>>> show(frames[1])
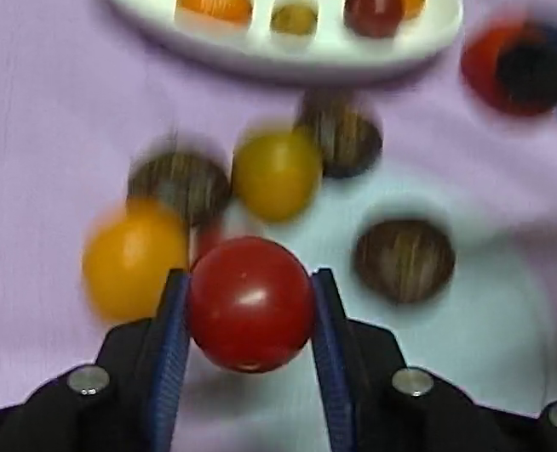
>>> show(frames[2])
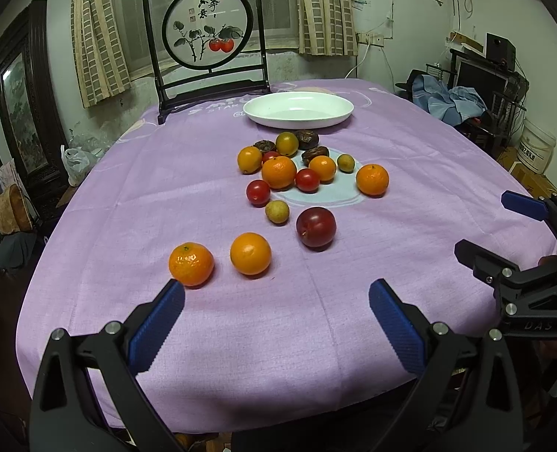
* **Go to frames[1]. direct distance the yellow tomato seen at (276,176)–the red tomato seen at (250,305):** 9.6 centimeters
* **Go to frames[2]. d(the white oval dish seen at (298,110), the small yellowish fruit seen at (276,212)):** 37.6 centimeters
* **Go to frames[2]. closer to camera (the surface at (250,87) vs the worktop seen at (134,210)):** the worktop seen at (134,210)
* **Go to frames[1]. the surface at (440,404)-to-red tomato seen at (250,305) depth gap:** 3.0 centimeters
